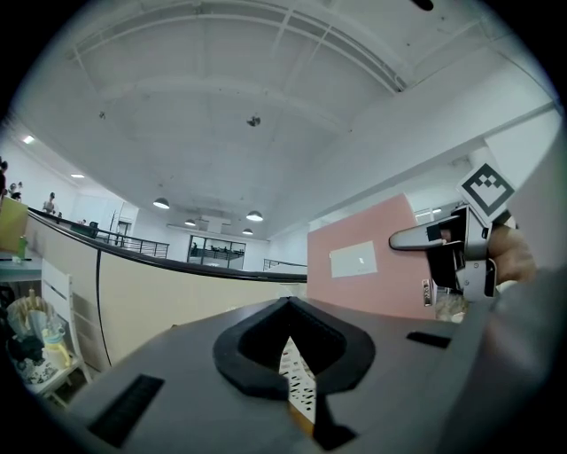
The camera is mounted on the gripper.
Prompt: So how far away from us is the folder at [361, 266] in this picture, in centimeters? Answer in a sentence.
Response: As far as I can tell, the folder at [361, 266] is 21 centimetres from the camera.

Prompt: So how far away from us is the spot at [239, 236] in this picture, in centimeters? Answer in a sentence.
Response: As far as I can tell, the spot at [239, 236] is 669 centimetres from the camera.

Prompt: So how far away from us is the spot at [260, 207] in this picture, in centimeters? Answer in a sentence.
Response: As far as I can tell, the spot at [260, 207] is 573 centimetres from the camera.

